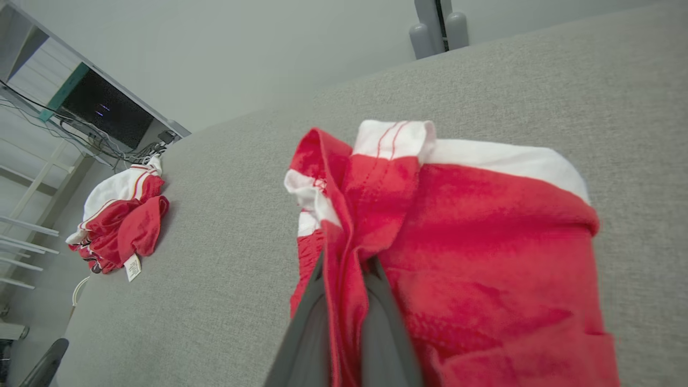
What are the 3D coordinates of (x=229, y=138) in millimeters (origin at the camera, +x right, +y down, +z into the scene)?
(-181, -122, 418)

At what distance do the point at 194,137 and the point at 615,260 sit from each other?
1.974 feet

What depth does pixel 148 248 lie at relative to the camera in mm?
348

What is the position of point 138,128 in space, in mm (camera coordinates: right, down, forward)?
(-1484, -632, 1881)

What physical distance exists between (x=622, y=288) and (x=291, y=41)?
73.8cm

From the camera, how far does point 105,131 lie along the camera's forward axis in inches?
65.52

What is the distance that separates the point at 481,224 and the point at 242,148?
1.142 ft

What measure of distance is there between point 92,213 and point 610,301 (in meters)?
0.56

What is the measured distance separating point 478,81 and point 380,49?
46.3cm

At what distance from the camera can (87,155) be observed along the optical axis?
7.179 feet

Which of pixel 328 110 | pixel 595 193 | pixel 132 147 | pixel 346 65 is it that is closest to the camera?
pixel 595 193

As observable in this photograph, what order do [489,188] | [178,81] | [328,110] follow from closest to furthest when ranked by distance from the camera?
[489,188], [328,110], [178,81]

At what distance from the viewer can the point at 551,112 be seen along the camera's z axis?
0.614ft

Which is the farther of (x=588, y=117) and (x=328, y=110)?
(x=328, y=110)

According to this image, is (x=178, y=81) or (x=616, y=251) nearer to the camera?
(x=616, y=251)

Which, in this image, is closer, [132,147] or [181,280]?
[181,280]

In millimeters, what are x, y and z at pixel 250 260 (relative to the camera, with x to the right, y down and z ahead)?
(-91, 43, 256)

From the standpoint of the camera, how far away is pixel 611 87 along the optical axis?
6.95 inches

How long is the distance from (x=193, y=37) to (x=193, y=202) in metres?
0.58

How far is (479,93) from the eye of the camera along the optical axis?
8.91 inches

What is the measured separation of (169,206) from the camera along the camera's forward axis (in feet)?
1.26

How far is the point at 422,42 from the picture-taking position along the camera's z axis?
1.852 feet

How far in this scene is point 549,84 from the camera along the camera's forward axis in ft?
0.66
